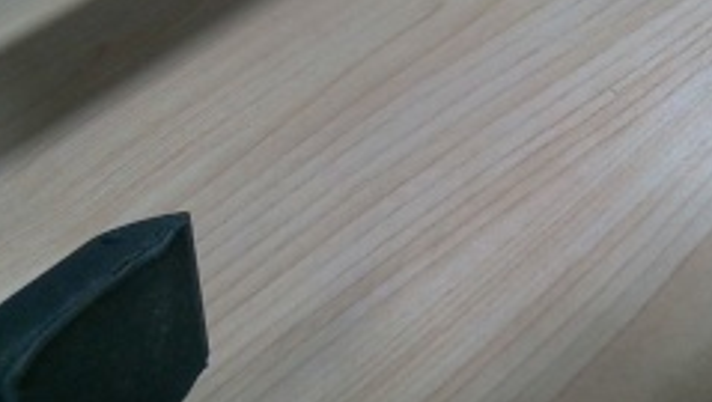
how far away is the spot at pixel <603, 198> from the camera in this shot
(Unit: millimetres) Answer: 132 millimetres
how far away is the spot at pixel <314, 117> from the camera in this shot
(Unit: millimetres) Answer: 177 millimetres
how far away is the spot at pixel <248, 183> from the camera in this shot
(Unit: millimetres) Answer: 168 millimetres
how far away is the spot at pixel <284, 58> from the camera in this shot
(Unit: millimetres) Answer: 200 millimetres
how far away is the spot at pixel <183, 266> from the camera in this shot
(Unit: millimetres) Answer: 89 millimetres
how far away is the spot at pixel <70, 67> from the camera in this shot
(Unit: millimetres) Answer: 233 millimetres
